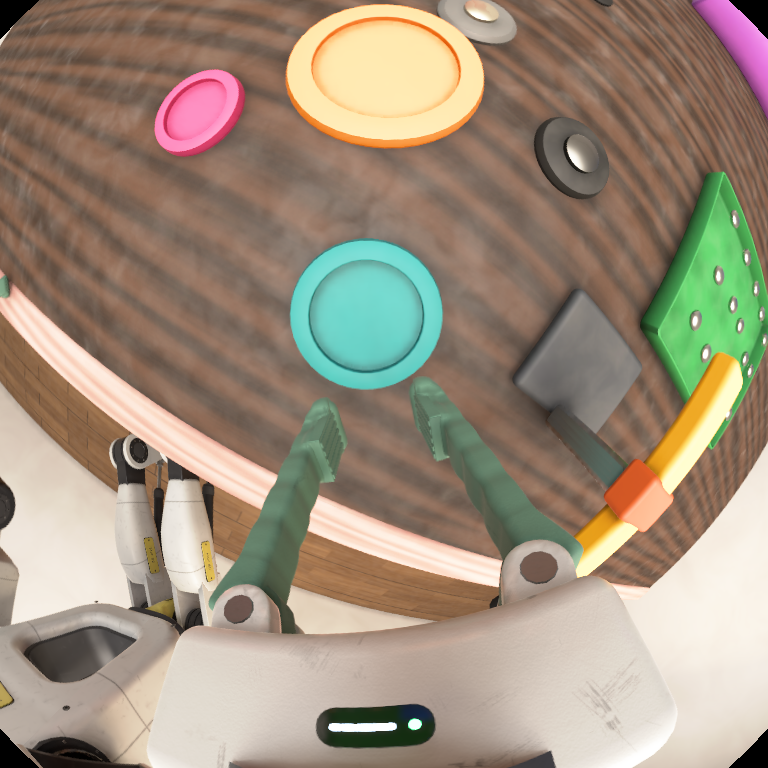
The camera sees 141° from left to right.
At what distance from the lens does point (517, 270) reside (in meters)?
0.254

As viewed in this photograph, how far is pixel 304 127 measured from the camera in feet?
0.645

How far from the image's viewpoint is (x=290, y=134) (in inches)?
7.81

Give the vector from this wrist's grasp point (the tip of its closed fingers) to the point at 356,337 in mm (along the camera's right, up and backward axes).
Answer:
(-20, 57, -90)

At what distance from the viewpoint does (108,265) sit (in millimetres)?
223

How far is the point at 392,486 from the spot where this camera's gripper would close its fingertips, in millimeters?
191

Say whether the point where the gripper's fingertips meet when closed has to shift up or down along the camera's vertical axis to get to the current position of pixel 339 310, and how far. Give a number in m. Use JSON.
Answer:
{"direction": "up", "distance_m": 0.079}

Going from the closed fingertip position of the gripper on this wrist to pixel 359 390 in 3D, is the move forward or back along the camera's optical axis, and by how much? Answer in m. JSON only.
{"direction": "forward", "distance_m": 0.116}

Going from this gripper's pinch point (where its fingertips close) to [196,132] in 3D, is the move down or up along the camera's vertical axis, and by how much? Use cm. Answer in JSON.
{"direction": "up", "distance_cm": 24.6}

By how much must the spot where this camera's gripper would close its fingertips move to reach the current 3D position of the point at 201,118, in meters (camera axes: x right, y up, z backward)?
(-0.163, 0.260, 0.001)

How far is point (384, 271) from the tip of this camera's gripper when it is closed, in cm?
13.0

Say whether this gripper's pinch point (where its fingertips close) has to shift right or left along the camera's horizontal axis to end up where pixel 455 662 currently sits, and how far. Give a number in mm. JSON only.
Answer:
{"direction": "right", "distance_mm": 16}

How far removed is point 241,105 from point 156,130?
9.0cm

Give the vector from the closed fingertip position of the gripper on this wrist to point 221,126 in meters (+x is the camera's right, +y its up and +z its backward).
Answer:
(-0.137, 0.241, -0.001)

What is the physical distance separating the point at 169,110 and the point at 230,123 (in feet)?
0.265

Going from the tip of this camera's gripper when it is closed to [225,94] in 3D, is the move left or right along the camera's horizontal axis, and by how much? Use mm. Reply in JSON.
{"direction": "left", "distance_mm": 140}

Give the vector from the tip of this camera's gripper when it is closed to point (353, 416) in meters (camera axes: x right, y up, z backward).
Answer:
(-0.026, -0.015, -0.127)

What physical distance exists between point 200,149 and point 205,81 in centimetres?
8.0

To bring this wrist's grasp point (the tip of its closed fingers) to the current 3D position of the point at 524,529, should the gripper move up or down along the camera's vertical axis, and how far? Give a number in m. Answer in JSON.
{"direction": "down", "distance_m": 0.022}

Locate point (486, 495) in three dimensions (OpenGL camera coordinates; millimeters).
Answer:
(32, -35, -91)
